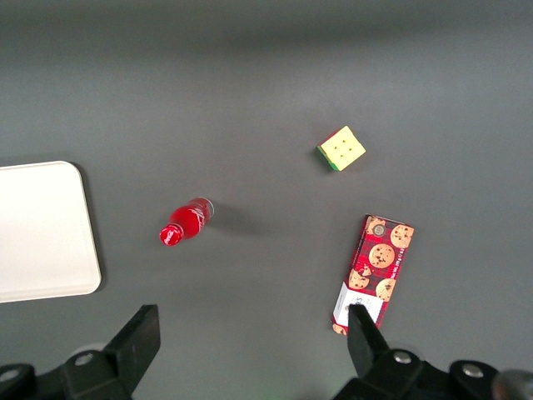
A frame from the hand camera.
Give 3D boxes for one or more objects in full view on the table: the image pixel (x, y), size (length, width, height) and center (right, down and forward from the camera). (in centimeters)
red bottle: [186, 222]; [4.9, 4.2, 17.9]; [-12.1, 2.8, 53.2] cm

